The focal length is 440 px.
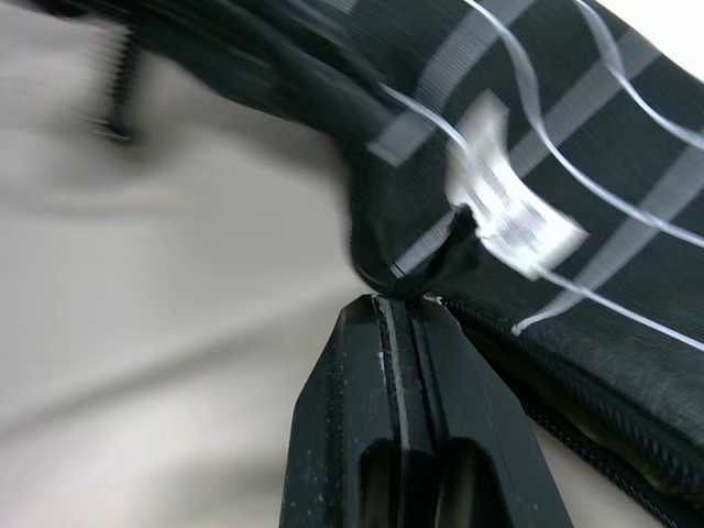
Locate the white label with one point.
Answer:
[508, 210]

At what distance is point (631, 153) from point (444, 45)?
6.6cm

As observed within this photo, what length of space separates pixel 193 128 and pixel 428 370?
0.407 ft

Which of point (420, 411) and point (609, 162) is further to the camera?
point (609, 162)

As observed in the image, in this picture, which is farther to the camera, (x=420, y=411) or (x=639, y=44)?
(x=639, y=44)

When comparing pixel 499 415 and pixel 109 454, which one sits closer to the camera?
pixel 499 415

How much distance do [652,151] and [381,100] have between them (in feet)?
0.281

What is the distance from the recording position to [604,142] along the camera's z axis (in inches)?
5.12

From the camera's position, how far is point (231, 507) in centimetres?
9.6

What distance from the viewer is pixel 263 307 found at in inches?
4.68

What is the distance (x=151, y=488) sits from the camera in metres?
0.099

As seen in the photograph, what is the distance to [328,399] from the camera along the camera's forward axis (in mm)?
64

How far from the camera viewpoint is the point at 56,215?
0.445 ft

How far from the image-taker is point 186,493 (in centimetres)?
9.8

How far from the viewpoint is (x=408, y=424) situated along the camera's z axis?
5.9cm

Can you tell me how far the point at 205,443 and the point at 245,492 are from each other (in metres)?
0.015

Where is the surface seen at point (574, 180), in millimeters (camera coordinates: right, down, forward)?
(67, -24, 127)

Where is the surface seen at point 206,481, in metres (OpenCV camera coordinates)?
(-0.032, 0.050, 0.099)
